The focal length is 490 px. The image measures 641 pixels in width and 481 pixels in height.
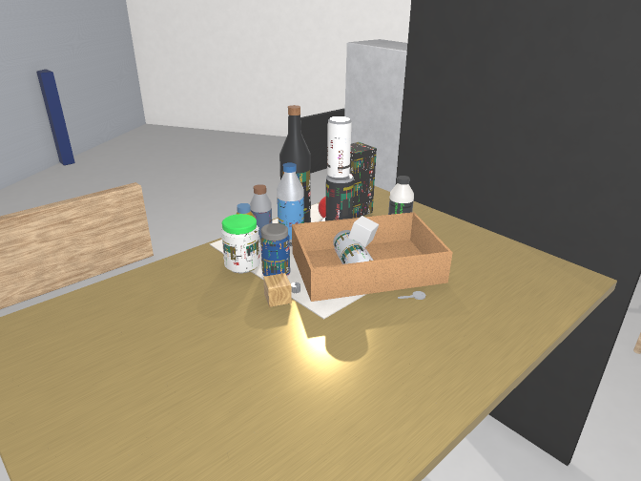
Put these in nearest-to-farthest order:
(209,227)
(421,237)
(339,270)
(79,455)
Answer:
(79,455) < (339,270) < (421,237) < (209,227)

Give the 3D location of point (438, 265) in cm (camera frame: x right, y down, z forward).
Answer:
(24.5, 5.3, 101.9)

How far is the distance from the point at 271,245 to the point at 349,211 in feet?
0.841

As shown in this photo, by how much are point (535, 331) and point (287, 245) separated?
0.509 meters

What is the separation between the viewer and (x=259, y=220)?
117.1 cm

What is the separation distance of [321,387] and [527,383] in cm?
98.3

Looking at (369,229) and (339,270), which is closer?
(339,270)

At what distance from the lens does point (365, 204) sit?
1323 mm

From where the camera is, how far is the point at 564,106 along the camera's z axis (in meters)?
1.168

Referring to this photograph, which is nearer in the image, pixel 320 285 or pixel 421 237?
pixel 320 285

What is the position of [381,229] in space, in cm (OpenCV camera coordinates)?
(14.5, -2.6, 117.6)

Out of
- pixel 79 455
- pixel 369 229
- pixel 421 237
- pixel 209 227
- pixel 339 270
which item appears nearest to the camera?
pixel 79 455

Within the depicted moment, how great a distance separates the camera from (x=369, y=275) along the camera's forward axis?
98.9 centimetres

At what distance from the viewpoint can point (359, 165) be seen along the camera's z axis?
1.250 m

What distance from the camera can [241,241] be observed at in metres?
1.034

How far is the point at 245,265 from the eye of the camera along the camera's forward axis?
3.487ft

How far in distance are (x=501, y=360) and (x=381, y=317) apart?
229mm

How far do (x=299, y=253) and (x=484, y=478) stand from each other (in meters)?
0.953

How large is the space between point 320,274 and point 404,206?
365 millimetres

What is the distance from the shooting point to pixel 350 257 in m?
1.029

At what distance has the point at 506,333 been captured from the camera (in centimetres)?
90.4

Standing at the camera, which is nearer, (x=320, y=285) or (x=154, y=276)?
(x=320, y=285)

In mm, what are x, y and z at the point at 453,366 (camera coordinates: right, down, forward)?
(224, 213, 826)
